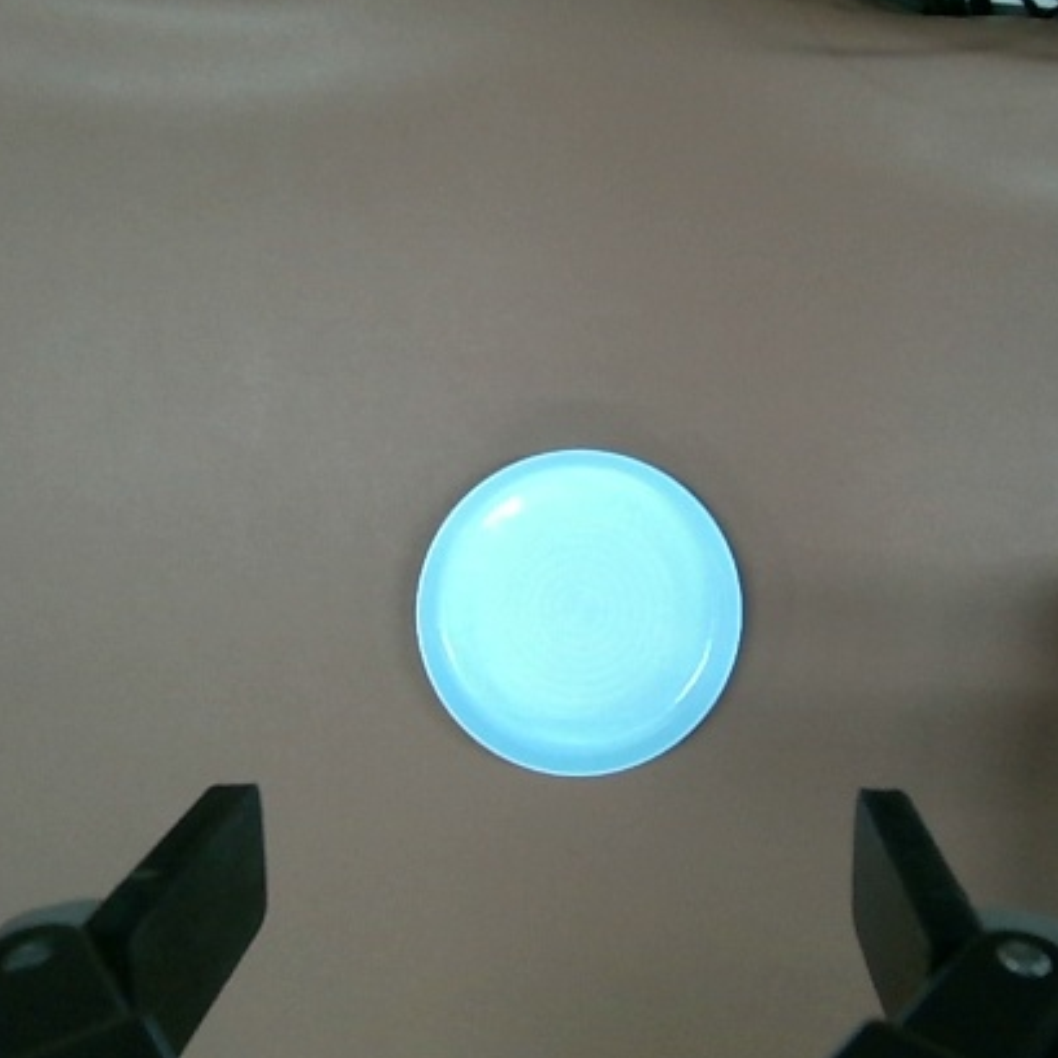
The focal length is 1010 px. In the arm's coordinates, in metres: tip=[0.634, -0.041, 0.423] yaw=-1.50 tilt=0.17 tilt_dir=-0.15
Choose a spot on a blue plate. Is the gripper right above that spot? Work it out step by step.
Blue plate: pixel (580, 614)
Spot straight below the gripper: (579, 630)
Gap right in the picture ≈ 0.001 m
Gap up in the picture ≈ 0.009 m
Picture right, in the arm's axes = (cos(yaw), sin(yaw)) = (cos(-1.50), sin(-1.50)) = (0.071, -0.997)
Picture up, in the arm's axes = (-sin(yaw), cos(yaw)) = (0.997, 0.071)
Move = gap right · picture right + gap up · picture up = 0.001 · (0.071, -0.997) + 0.009 · (0.997, 0.071) = (0.009, 0.000) m
Goal = tip + move = (0.634, -0.041) + (0.009, 0.000) = (0.643, -0.041) m
Length of the move = √(0.009² + 0.000²) = 0.009 m
Lined up (within 0.02 m)? 0.009 < 0.02, so yes
